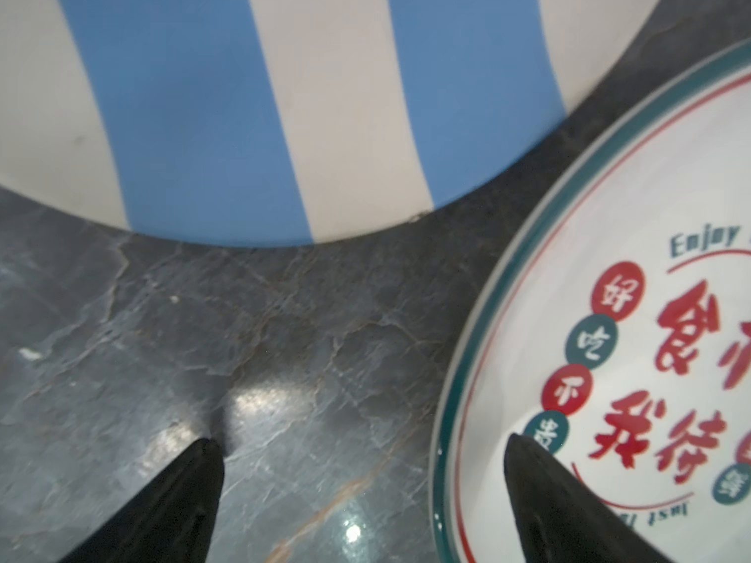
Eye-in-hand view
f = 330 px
I need to move sideways to line up with the plate located at column 654, row 344, and the move is 10 cm to the right.
Judging by the wrist camera, the tool tip reaches alignment with the plate located at column 654, row 344 by moving up.
Measured along the approach axis, the fingertips are short of the plate located at column 654, row 344 by 2 cm.
